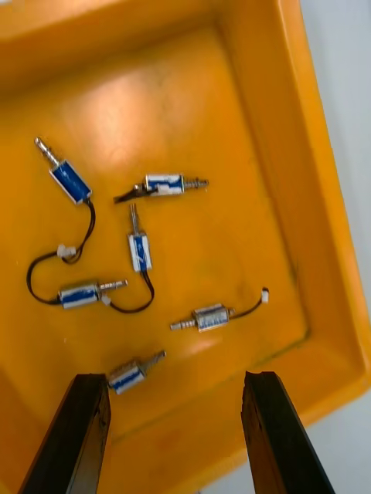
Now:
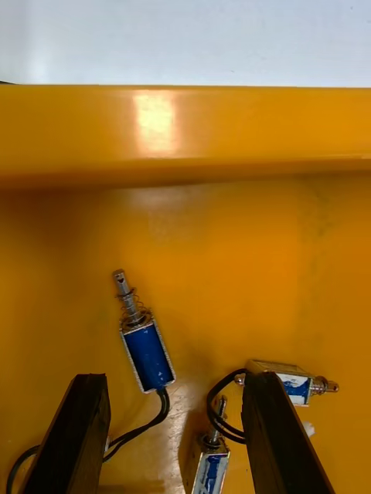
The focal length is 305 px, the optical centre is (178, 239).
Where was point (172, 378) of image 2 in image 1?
[89, 191]
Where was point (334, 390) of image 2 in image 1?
[205, 184]
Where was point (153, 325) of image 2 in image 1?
[65, 161]
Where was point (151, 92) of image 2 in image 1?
out of view
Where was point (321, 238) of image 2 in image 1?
[161, 86]
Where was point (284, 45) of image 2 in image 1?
out of view
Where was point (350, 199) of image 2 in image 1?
[171, 55]
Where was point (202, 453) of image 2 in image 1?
[129, 235]
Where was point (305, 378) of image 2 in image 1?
[178, 175]
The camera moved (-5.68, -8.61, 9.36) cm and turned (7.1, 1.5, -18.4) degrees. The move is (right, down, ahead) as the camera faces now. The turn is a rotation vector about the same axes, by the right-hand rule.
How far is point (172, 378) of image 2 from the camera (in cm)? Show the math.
In image 1: (89, 191)
Lens distortion: small
Without the rotation = (89, 191) rotated by (-7.1, -1.5, 18.4) degrees = (96, 202)
Parallax in y = 202 - 378 = -176 px
Pixels from centre = 202 - 239 = -37 px
Depth = (focal length · move down - pixels from centre · move ahead) / parallax = (305 · (-8.61) - (-37) · 9.36) / (-176) = (-2626.05 - (-346.32)) / (-176) = -2279.73 / (-176) = 13.0 cm
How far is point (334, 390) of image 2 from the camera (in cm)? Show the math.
In image 1: (205, 184)
Lens distortion: small
Without the rotation = (205, 184) rotated by (-7.1, -1.5, 18.4) degrees = (207, 232)
Parallax in y = 232 - 390 = -158 px
Pixels from centre = 232 - 239 = -7 px
Depth = (focal length · move down - pixels from centre · move ahead) / parallax = (305 · (-8.61) - (-7) · 9.36) / (-158) = (-2626.05 - (-65.52)) / (-158) = -2560.53 / (-158) = 16.2 cm
